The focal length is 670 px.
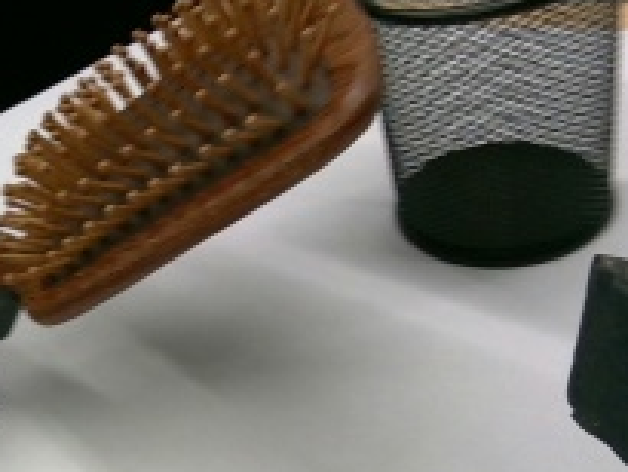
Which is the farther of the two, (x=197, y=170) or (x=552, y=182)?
(x=552, y=182)

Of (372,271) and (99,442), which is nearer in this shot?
(99,442)

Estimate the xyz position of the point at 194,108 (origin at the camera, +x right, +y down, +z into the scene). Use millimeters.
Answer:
(-32, -34, 176)

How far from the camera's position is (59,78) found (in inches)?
55.52

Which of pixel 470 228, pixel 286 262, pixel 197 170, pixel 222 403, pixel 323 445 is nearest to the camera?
pixel 197 170

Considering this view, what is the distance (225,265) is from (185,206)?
0.388 feet

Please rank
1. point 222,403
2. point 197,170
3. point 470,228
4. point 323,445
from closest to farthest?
point 197,170, point 323,445, point 222,403, point 470,228

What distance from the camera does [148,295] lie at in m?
0.280

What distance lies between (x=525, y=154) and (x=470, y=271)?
0.161 ft

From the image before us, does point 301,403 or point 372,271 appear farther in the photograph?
point 372,271

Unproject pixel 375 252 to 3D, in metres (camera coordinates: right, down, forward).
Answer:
(0.024, 0.007, 0.276)

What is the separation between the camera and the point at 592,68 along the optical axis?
222mm

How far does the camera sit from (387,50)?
0.751ft

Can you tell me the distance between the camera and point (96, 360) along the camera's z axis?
0.828 ft

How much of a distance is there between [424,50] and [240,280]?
0.385ft

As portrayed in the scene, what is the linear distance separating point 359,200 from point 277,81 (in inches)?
5.73

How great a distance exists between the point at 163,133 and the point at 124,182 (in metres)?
0.019

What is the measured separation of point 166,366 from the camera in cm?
24.2

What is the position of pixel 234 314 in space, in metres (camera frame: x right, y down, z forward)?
(-0.032, 0.031, 0.260)

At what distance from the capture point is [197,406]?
0.224m

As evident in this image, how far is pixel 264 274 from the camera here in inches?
10.90

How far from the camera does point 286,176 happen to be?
0.164m

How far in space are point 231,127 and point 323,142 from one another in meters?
0.026
